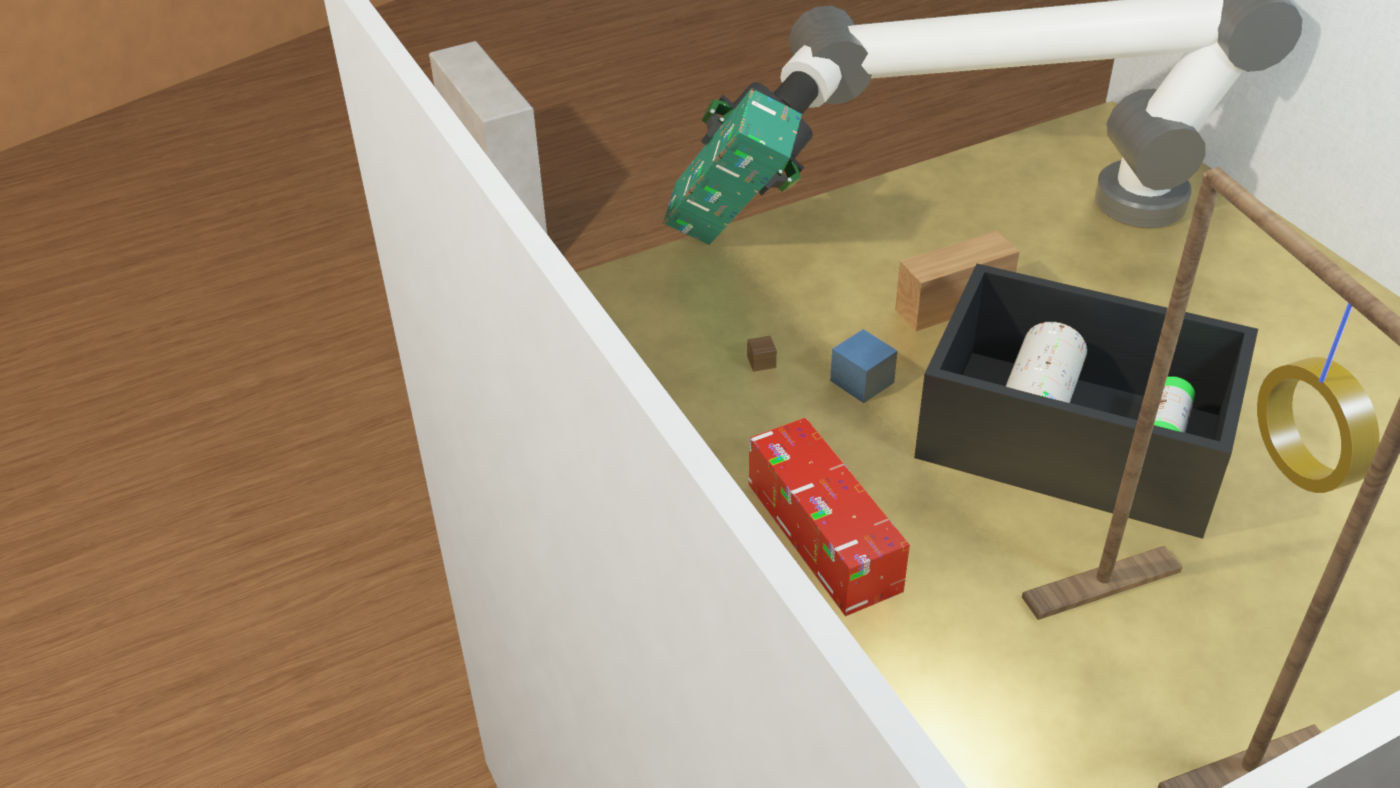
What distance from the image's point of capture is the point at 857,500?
134.7 centimetres

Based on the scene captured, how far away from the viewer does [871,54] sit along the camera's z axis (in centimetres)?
176.6

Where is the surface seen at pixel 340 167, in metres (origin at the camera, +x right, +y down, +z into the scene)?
(-0.936, -0.589, 3.630)

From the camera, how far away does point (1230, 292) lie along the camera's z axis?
168.8 cm

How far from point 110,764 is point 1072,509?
66.45 inches

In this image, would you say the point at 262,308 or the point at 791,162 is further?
the point at 262,308

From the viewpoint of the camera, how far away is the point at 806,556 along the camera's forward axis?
4.504ft

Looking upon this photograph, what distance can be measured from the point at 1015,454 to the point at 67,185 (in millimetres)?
2973

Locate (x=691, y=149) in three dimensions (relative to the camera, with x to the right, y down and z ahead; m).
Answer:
(-0.022, -0.643, 3.666)

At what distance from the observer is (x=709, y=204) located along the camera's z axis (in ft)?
5.555

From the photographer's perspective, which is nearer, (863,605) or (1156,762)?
(1156,762)

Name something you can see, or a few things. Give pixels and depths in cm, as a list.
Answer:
- block [863, 365]: 152.7 cm
- cube [761, 353]: 157.8 cm

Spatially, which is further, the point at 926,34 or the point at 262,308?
the point at 262,308

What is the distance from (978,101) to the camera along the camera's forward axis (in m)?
3.822

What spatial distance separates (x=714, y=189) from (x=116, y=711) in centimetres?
147.0

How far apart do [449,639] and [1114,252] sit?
1.360 meters

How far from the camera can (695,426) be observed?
1.529 metres

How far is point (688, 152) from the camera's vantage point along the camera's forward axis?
3.655 metres
